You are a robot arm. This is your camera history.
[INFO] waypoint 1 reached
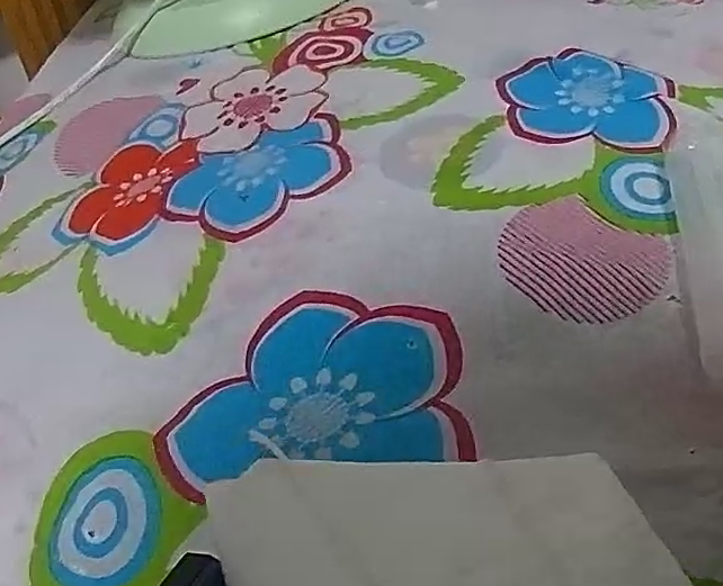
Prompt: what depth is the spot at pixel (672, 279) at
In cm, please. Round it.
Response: 19 centimeters.

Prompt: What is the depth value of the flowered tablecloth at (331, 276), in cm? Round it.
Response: 22 centimeters.

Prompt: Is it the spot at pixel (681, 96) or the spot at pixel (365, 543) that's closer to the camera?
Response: The spot at pixel (365, 543).

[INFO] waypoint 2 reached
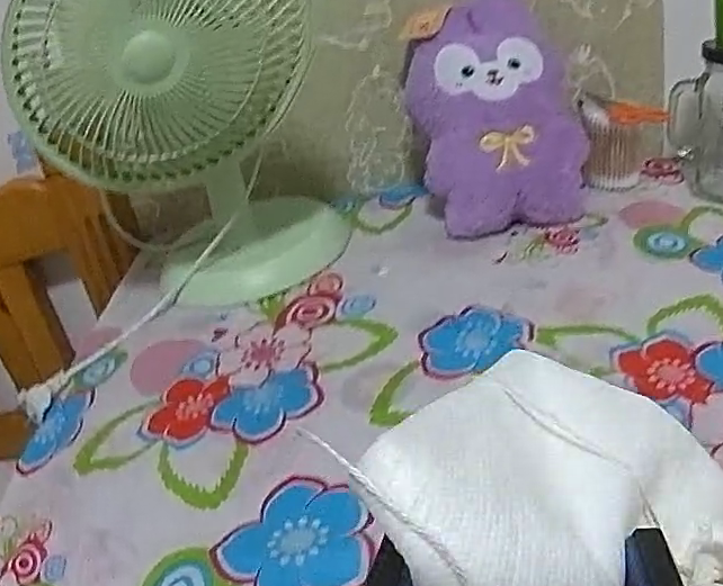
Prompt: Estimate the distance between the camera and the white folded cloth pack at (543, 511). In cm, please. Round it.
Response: 11 centimeters.

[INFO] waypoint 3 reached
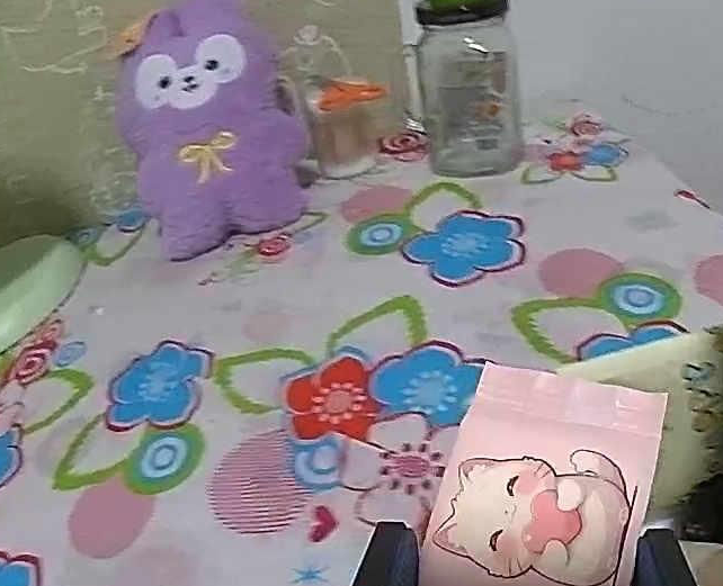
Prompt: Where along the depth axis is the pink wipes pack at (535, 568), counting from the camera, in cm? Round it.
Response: 11 centimeters.

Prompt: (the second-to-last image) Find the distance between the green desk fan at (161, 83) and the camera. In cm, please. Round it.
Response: 42 centimeters.

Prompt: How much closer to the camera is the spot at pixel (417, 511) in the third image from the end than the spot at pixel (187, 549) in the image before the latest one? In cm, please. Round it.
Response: 21 centimeters.

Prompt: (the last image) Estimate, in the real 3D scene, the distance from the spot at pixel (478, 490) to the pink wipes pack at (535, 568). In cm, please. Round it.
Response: 2 centimeters.

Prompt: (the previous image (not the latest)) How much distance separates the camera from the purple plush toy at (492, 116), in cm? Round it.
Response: 54 centimeters.

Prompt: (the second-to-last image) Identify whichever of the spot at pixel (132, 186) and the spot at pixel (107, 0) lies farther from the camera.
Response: The spot at pixel (132, 186).

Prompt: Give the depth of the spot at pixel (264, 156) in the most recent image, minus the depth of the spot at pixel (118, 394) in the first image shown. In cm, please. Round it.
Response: 32 centimeters.

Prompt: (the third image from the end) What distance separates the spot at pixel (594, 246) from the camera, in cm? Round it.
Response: 21 centimeters.

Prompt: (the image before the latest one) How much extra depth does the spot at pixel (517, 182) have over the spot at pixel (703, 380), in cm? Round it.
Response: 18 centimeters.

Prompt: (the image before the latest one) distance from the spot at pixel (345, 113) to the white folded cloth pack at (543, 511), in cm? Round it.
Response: 60 centimeters.

